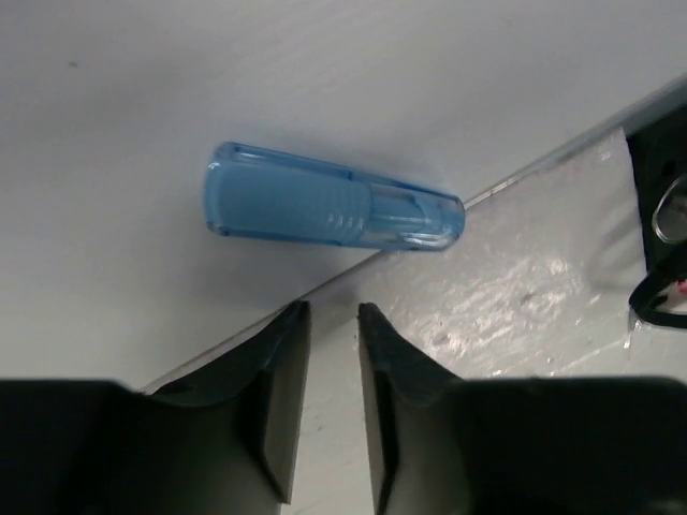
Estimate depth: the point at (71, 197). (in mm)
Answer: About 118 mm.
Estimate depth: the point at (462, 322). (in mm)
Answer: About 172 mm.
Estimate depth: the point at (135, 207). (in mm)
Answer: About 123 mm.
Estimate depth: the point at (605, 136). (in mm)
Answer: About 151 mm.
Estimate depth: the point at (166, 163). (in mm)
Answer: About 120 mm.
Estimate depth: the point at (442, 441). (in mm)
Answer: About 31 mm.
